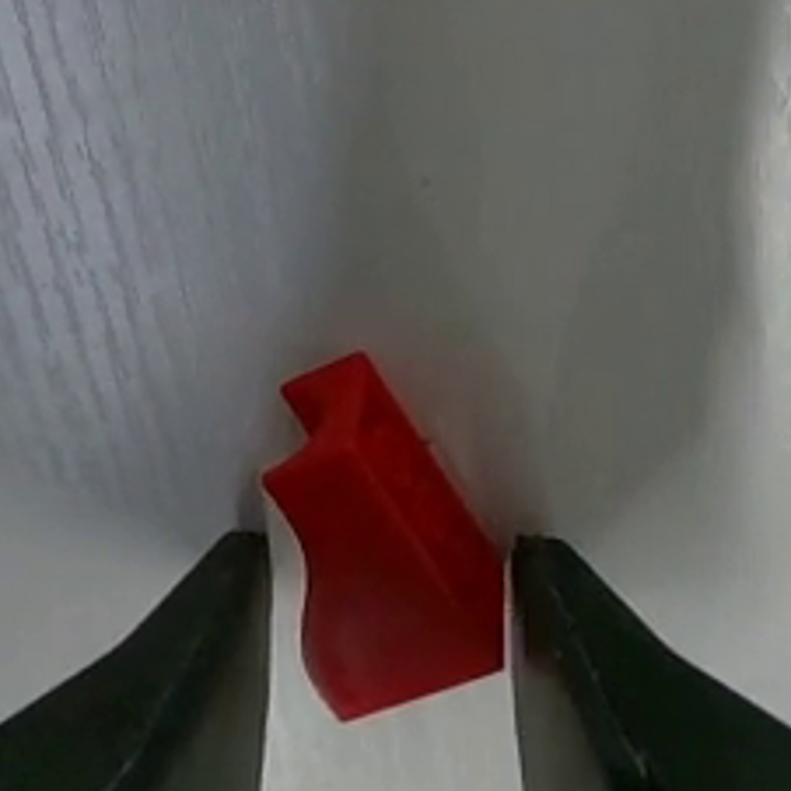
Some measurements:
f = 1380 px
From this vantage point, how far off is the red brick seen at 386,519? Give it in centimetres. 13.2 cm
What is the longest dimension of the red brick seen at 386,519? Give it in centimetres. 3.6 cm
